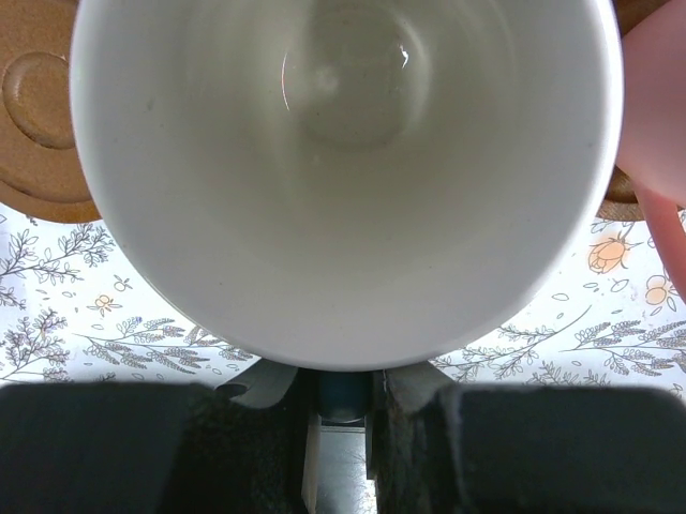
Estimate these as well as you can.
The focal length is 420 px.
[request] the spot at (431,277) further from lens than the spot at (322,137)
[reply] no
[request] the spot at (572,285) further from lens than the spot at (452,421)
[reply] yes
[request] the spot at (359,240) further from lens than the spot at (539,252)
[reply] yes
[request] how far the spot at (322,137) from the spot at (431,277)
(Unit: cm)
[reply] 8.4 centimeters
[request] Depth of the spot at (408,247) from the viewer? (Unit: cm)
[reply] 10.0 centimeters
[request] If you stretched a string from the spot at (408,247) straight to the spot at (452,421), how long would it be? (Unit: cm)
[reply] 7.0 centimeters
